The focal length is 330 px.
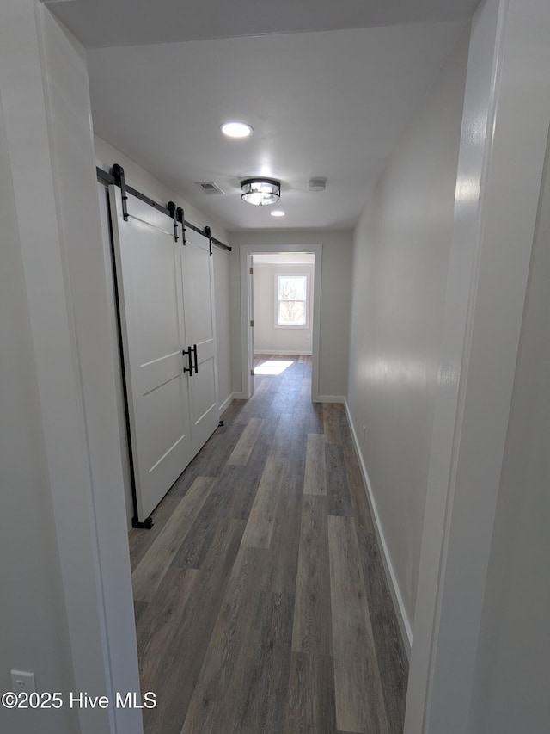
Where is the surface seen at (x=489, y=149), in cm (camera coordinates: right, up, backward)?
(39, 39, -59)

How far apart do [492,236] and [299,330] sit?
798 cm

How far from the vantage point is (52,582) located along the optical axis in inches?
34.2

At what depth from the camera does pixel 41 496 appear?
0.82m

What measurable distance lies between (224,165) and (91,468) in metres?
2.08

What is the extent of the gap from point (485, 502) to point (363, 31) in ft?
4.68

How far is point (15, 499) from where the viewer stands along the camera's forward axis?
0.83m

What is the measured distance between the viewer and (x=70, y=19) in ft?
2.18

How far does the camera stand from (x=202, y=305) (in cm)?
328

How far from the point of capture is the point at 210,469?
117 inches

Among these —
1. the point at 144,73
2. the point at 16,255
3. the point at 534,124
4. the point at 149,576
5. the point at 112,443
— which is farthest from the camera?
the point at 149,576

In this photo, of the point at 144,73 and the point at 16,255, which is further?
the point at 144,73

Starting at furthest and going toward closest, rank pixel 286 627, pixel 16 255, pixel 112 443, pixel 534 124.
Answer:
pixel 286 627, pixel 112 443, pixel 16 255, pixel 534 124

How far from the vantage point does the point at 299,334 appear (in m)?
8.56

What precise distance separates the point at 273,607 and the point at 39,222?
183 cm

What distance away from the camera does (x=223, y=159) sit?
6.75 feet

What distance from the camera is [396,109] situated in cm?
151

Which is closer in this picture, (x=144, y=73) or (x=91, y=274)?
(x=91, y=274)

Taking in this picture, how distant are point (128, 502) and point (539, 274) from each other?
238cm

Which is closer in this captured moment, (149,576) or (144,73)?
(144,73)

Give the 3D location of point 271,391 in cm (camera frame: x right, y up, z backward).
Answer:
(-5, -41, -536)

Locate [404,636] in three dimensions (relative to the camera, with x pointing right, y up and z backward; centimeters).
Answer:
(56, -116, -141)

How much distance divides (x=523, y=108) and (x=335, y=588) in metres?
2.00
